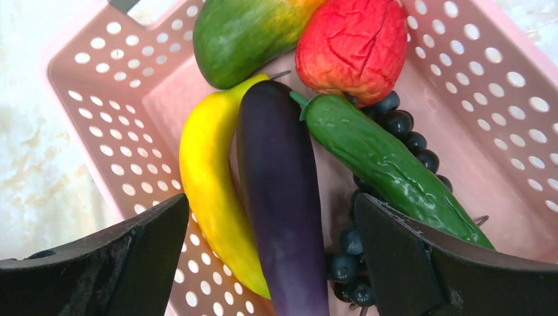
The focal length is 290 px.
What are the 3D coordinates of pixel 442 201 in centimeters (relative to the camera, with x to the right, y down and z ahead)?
(8.3, 2.1, 14.4)

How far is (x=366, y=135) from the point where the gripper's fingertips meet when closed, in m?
0.063

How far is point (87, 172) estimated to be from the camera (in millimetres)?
264

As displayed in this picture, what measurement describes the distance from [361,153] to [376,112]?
0.046m

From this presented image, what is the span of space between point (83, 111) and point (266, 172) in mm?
124

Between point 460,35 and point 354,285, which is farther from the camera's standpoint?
point 354,285

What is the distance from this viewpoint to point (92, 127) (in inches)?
7.04

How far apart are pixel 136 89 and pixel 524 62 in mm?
253

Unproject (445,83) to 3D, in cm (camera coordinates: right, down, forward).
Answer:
(10.6, -4.9, 18.0)

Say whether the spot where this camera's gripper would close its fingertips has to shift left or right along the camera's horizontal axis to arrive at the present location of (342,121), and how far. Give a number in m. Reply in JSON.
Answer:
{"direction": "right", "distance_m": 0.040}

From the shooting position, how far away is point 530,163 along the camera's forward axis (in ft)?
0.510

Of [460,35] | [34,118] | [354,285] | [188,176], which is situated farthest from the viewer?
[34,118]

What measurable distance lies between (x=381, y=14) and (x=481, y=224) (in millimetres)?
151

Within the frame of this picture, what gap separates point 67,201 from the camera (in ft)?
0.878

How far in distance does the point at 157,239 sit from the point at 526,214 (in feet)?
0.731

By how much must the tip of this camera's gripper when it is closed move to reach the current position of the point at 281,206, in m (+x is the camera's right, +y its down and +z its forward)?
(0.005, 0.007, 0.022)

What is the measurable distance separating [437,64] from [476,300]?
15.5 cm

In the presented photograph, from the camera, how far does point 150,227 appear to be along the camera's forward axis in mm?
101

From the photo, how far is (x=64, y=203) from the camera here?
26.8cm

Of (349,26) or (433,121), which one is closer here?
(349,26)

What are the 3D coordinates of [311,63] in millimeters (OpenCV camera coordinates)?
(18, -55, 162)

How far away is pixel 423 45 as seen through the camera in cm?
17.4

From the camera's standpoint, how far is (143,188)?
0.600ft

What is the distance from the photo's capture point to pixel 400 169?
14.9 cm

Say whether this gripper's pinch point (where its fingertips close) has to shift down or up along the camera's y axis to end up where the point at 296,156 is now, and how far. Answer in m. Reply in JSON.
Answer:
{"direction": "up", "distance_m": 0.023}

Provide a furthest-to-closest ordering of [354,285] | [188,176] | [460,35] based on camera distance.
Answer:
[188,176]
[354,285]
[460,35]

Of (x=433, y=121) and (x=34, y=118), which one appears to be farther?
(x=34, y=118)
